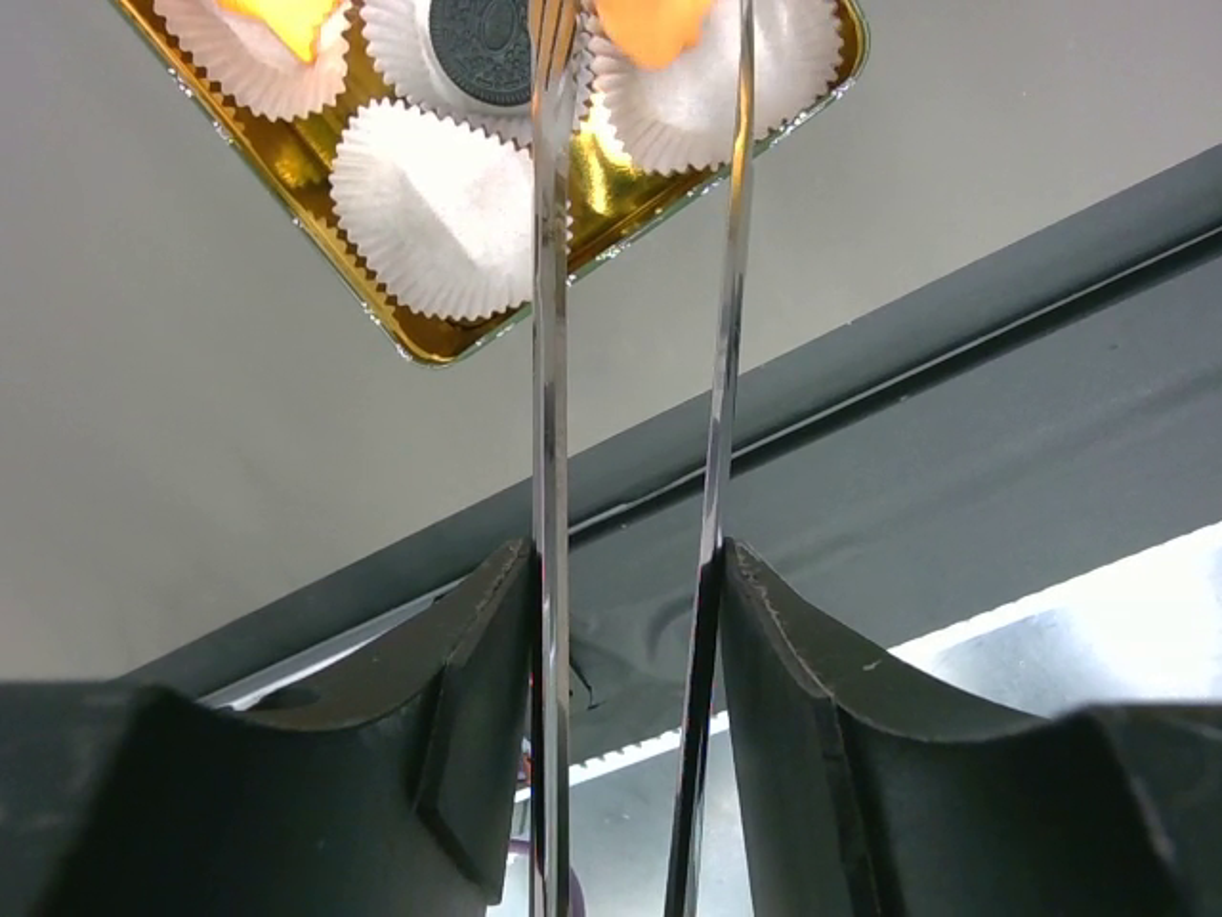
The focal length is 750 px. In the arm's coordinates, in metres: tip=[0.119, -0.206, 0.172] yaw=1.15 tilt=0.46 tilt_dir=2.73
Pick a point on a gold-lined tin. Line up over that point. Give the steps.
Gold-lined tin: at (621, 201)
Spot straight below the gripper: (633, 342)
Error right in the image ≈ -0.003 m
Error up in the image ≈ 0.057 m
Image right, in the arm's axes = (cos(yaw), sin(yaw)) = (cos(1.15), sin(1.15)) = (0.408, 0.913)
Image up, in the arm's axes = (-sin(yaw), cos(yaw)) = (-0.913, 0.408)
Move = error right × image right + error up × image up = -0.003 × (0.408, 0.913) + 0.057 × (-0.913, 0.408) = (-0.053, 0.021) m
New position = tip + move = (0.119, -0.206) + (-0.053, 0.021) = (0.066, -0.185) m
Distance to move = √((-0.053)² + 0.021²) = 0.057 m
Lined up already (within 0.02 m)? 0.057 ≥ 0.02, so no
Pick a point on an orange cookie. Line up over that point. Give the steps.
Orange cookie: at (659, 42)
Spot straight below the gripper: (633, 342)
Error right in the image ≈ 0.009 m
Error up in the image ≈ 0.103 m
Image right, in the arm's axes = (cos(yaw), sin(yaw)) = (cos(1.15), sin(1.15)) = (0.408, 0.913)
Image up, in the arm's axes = (-sin(yaw), cos(yaw)) = (-0.913, 0.408)
Move = error right × image right + error up × image up = 0.009 × (0.408, 0.913) + 0.103 × (-0.913, 0.408) = (-0.090, 0.050) m
New position = tip + move = (0.119, -0.206) + (-0.090, 0.050) = (0.029, -0.156) m
Distance to move = √((-0.090)² + 0.050²) = 0.103 m
Lined up already (within 0.02 m)? 0.103 ≥ 0.02, so no
